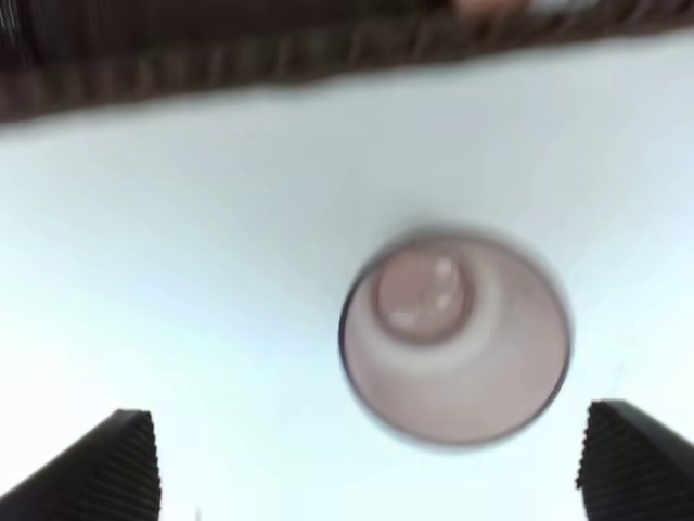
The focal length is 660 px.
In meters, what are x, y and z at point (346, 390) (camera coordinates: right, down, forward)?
(0.000, 0.058, 0.284)

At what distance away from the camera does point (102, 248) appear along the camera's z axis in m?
0.286

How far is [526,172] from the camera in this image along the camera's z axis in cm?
28.3

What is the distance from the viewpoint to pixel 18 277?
28.6 cm

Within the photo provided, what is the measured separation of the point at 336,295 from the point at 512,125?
10.5 cm

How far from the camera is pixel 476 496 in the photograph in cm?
28.3

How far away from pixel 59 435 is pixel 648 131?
283mm

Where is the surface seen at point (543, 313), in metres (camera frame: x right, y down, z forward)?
(0.084, 0.025, 0.283)

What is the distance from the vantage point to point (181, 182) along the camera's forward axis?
28.5 cm

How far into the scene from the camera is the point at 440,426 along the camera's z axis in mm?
283

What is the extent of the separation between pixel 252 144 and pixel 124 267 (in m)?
0.076

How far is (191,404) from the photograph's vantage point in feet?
0.935

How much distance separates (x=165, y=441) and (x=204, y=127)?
0.136 meters

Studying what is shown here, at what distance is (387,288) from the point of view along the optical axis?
0.284 m

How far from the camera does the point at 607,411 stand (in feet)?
0.363

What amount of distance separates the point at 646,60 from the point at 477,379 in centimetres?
15.4

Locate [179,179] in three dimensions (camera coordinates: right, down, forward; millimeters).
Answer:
(-72, -32, 285)
